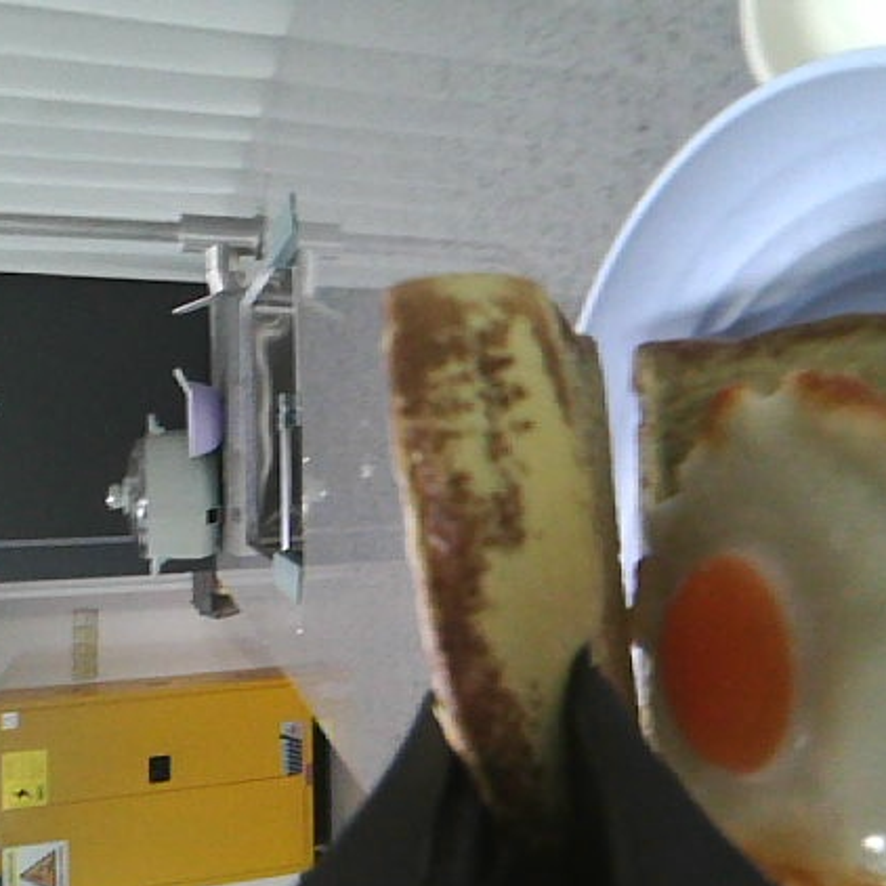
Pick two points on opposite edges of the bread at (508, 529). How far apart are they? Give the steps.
Physical span ≈ 5.6 cm
Opposite edges: (484, 276), (538, 836)
Apparent span = √((538 − 484)² + (836 − 276)²) = 563 px
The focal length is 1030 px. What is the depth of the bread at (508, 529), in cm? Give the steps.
Depth = focal length × physical span / apparent span = 1030 × 5.6 / 563 = 10.2 cm
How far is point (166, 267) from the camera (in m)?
1.765
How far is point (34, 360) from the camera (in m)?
1.806
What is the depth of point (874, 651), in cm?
14.7
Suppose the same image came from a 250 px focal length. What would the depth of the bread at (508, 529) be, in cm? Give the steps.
Depth = focal length × physical span / apparent span = 250 × 5.6 / 563 = 2.5 cm
